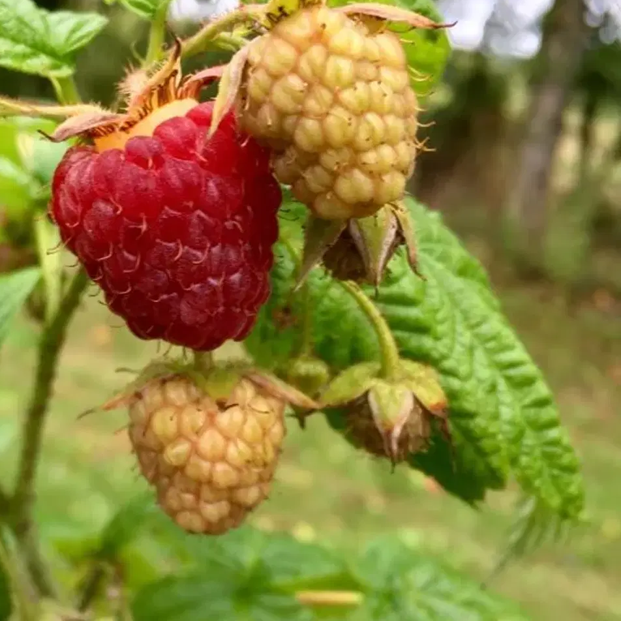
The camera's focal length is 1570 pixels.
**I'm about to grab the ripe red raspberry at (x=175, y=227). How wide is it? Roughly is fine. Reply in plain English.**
Edge to edge, the ripe red raspberry at (x=175, y=227) spans 2 centimetres.

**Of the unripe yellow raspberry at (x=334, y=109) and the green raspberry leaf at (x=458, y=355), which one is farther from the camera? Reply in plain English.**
Between the green raspberry leaf at (x=458, y=355) and the unripe yellow raspberry at (x=334, y=109), the object deeper in the scene is the green raspberry leaf.

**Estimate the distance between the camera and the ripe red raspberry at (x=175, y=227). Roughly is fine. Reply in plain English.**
The ripe red raspberry at (x=175, y=227) appears at a camera distance of 14 centimetres.

